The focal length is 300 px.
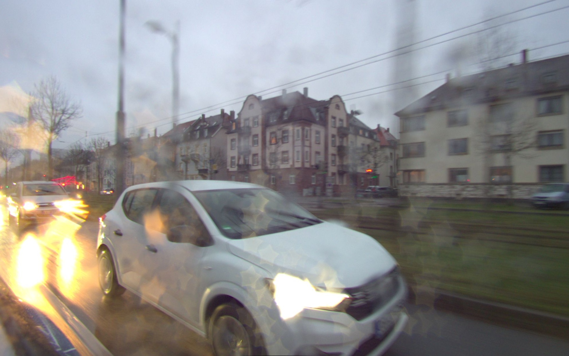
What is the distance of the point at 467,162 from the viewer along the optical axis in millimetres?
31768

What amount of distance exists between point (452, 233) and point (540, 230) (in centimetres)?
277

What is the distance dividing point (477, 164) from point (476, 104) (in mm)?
6209

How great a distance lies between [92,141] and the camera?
46579 mm

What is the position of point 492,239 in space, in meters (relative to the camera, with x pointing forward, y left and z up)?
(7.05, -5.07, -1.45)

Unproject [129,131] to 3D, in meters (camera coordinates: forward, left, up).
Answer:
(39.06, 19.85, 5.78)

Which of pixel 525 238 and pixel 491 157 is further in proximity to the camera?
pixel 491 157

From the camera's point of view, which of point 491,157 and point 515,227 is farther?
point 491,157

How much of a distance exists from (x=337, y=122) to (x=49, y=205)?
157 ft

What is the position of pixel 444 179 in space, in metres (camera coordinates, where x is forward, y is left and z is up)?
(33.13, -18.48, -0.31)

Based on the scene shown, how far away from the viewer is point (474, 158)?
31309mm

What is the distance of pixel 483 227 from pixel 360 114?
11.4 metres

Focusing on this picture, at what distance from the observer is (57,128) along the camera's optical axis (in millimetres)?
22859

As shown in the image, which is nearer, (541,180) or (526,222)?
(526,222)

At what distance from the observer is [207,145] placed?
210 feet

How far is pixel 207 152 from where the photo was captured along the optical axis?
63.9 metres

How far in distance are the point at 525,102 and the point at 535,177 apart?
7114 mm

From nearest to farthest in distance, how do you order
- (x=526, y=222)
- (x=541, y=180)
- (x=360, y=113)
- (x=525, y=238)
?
(x=525, y=238)
(x=526, y=222)
(x=360, y=113)
(x=541, y=180)

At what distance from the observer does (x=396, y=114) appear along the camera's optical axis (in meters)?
36.5

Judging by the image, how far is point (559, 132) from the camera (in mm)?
27337

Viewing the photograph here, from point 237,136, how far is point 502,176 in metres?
41.7

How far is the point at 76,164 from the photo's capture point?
56.4 meters

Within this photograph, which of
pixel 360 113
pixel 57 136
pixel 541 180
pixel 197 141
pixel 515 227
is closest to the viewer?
pixel 515 227
